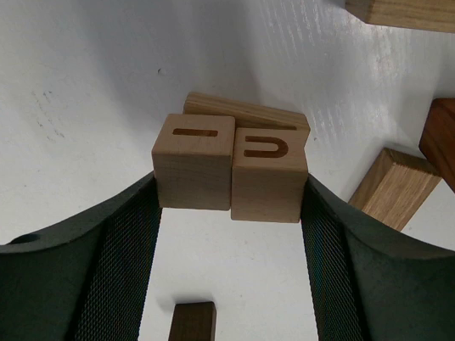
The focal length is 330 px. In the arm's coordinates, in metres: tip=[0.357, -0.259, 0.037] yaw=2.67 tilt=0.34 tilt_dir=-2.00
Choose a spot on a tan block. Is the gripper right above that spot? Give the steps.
Tan block: at (192, 152)
Spot straight below the gripper: (231, 178)
Gap right in the image: about -0.014 m
Gap up in the image: about 0.021 m
Image right, in the arm's axes = (cos(yaw), sin(yaw)) = (cos(2.67), sin(2.67)) = (-0.891, 0.454)
Image up, in the arm's axes = (-sin(yaw), cos(yaw)) = (-0.454, -0.891)
Move = gap right * image right + gap up * image up = -0.014 * (-0.891, 0.454) + 0.021 * (-0.454, -0.891) = (0.003, -0.025) m
Target = tip + move = (0.357, -0.259) + (0.003, -0.025) = (0.360, -0.284) m
Distance to move = sqrt(0.003^2 + (-0.025)^2) = 0.025 m
Lined up (within 0.02 m)? 0.025 >= 0.02, so no
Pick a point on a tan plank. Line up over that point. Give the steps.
Tan plank: at (400, 180)
Spot straight below the gripper: (231, 178)
Gap right in the image: about 0.085 m
Gap up in the image: about -0.013 m
Image right, in the arm's axes = (cos(yaw), sin(yaw)) = (cos(2.67), sin(2.67)) = (-0.891, 0.454)
Image up, in the arm's axes = (-sin(yaw), cos(yaw)) = (-0.454, -0.891)
Move = gap right * image right + gap up * image up = 0.085 * (-0.891, 0.454) + (-0.013) * (-0.454, -0.891) = (-0.070, 0.050) m
Target = tip + move = (0.357, -0.259) + (-0.070, 0.050) = (0.287, -0.209) m
Distance to move = sqrt((-0.070)^2 + 0.050^2) = 0.086 m
Lined up before the move (within 0.02 m)? 0.086 >= 0.02, so no
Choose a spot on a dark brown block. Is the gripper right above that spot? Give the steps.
Dark brown block: at (193, 319)
Spot straight below the gripper: (231, 178)
Gap right in the image: about -0.030 m
Gap up in the image: about -0.138 m
Image right, in the arm's axes = (cos(yaw), sin(yaw)) = (cos(2.67), sin(2.67)) = (-0.891, 0.454)
Image up, in the arm's axes = (-sin(yaw), cos(yaw)) = (-0.454, -0.891)
Move = gap right * image right + gap up * image up = -0.030 * (-0.891, 0.454) + (-0.138) * (-0.454, -0.891) = (0.089, 0.109) m
Target = tip + move = (0.357, -0.259) + (0.089, 0.109) = (0.446, -0.150) m
Distance to move = sqrt(0.089^2 + 0.109^2) = 0.141 m
Lined up (within 0.02 m)? 0.141 >= 0.02, so no
